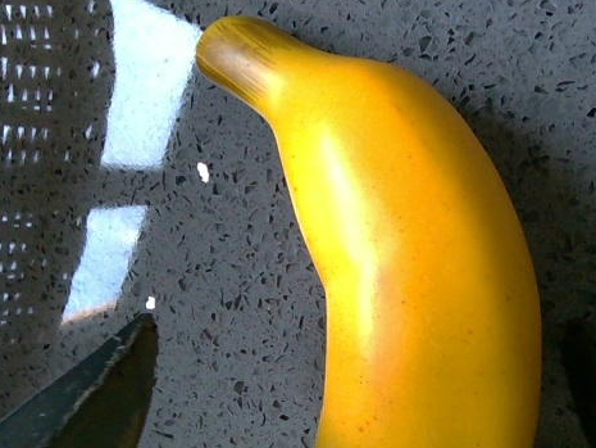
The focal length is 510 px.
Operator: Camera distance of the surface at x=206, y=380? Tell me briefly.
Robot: Its depth is about 132 mm.
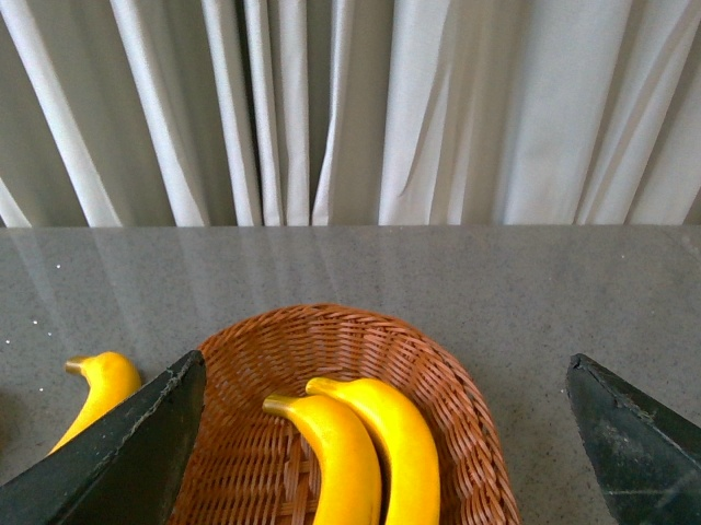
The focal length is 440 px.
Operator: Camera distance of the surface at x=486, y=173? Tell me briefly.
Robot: Its depth is about 620 mm.
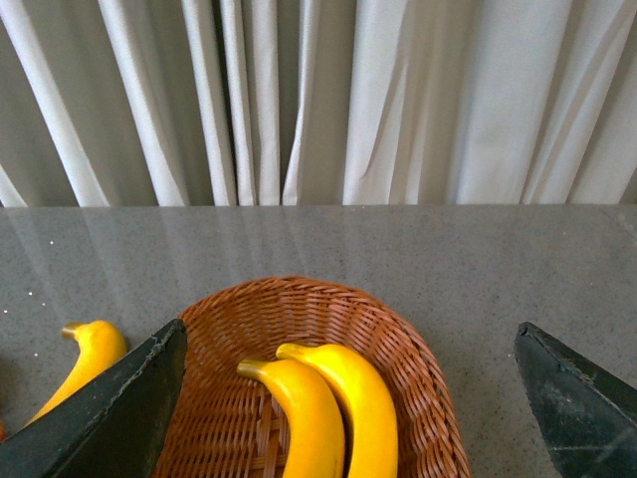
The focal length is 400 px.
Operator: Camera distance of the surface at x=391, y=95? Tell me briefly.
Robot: Its depth is about 526 mm.
